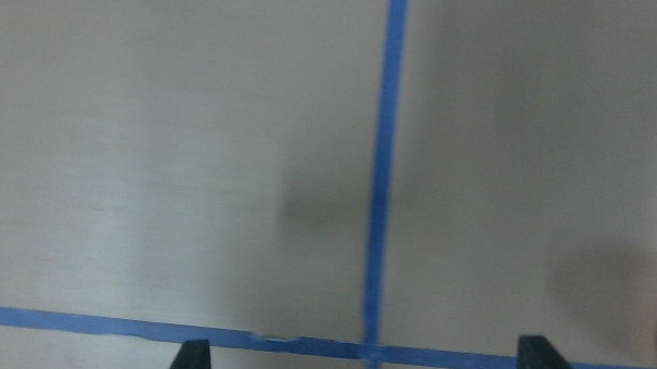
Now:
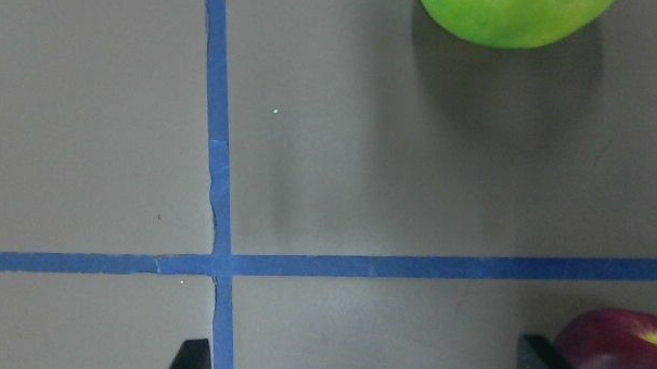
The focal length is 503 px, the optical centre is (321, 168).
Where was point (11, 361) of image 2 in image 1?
out of view
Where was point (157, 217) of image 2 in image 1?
out of view
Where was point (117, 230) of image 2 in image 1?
out of view
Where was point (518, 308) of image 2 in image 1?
out of view
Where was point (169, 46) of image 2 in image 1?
out of view
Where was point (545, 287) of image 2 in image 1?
out of view
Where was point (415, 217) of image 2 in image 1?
out of view
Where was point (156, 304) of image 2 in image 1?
out of view
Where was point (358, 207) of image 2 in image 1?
out of view
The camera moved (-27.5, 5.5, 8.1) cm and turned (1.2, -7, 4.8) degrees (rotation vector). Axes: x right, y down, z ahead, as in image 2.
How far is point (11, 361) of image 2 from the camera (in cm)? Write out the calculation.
Same point in image 1: out of view, so can't triangulate
Depth by eye ~ 25.6 cm
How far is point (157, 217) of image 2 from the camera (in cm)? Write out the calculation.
Same point in image 1: out of view, so can't triangulate
Depth by eye ~ 24.3 cm
